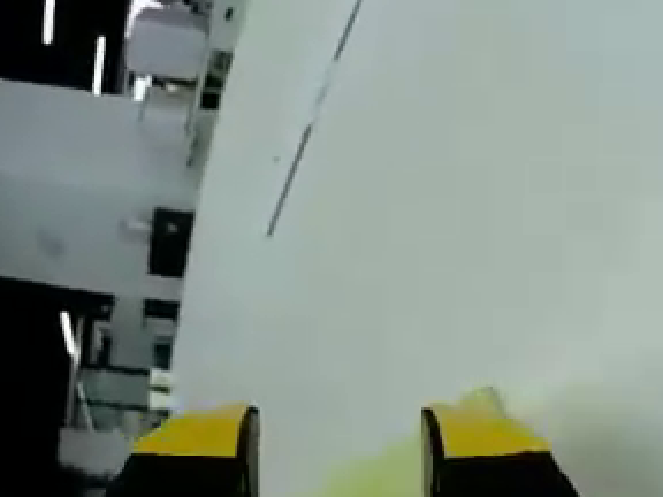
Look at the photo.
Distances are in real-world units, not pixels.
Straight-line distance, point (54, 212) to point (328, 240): 3.06 metres.
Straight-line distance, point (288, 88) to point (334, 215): 0.19 metres.
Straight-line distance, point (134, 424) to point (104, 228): 6.34 metres.
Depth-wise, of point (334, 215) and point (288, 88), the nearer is point (334, 215).
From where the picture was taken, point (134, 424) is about 7.91 metres away.
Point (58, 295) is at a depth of 3.43 metres.
